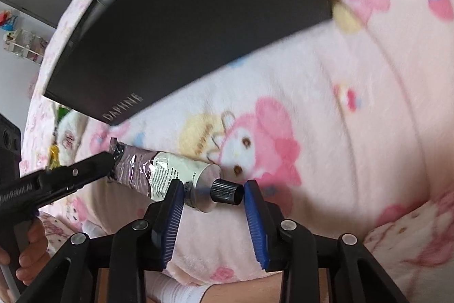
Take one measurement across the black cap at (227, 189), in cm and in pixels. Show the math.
Physical size ≈ 1.4 cm
Edge pixels: (223, 203), (230, 181)
Size in the image = √((230 - 223)² + (203 - 181)²) = 23 px
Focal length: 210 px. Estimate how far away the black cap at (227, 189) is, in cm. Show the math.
Depth = focal length · physical size / size in the image = 210 · 1.4 / 23 = 12.8 cm
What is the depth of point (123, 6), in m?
0.114
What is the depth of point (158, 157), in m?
0.152
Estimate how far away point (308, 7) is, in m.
0.125
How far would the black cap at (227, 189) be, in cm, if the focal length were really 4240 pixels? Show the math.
Depth = focal length · physical size / size in the image = 4240 · 1.4 / 23 = 258.1 cm
